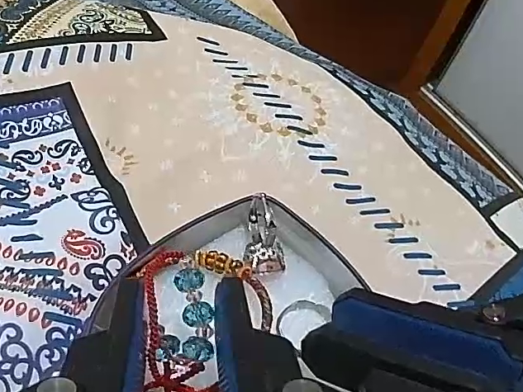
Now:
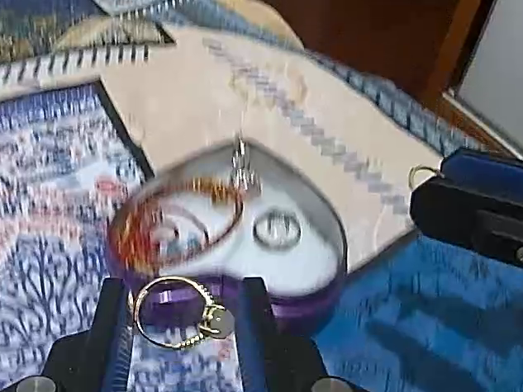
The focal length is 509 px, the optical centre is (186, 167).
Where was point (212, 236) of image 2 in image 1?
hidden
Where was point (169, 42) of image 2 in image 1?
[158, 36]
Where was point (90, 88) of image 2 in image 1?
[57, 97]
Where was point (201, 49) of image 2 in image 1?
[195, 48]
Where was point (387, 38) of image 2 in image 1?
[363, 24]
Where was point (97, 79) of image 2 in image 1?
[66, 85]
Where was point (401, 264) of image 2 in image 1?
hidden
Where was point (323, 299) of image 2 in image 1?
out of view
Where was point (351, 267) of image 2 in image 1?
hidden
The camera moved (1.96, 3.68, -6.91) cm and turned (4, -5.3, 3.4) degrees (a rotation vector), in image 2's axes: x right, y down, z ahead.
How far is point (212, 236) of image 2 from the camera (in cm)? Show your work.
Match in image 1: hidden, so can't triangulate
Depth by eye: about 22.7 cm
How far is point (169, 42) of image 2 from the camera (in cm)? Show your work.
Match in image 1: (158, 36)
Lens distortion: small
Without the rotation = (158, 36) rotated by (-4, 5.3, -3.4) degrees = (199, 74)
Disparity in y = 74 - 42 = 32 px
Pixels from centre = 74 - 167 = -93 px
Depth = (focal length * move down - pixels from centre * move ahead) / disparity = (509 * 3.68 - (-93) * (-6.91)) / 32 = (1873.12 - 642.63) / 32 = 1230.49 / 32 = 38.5 cm
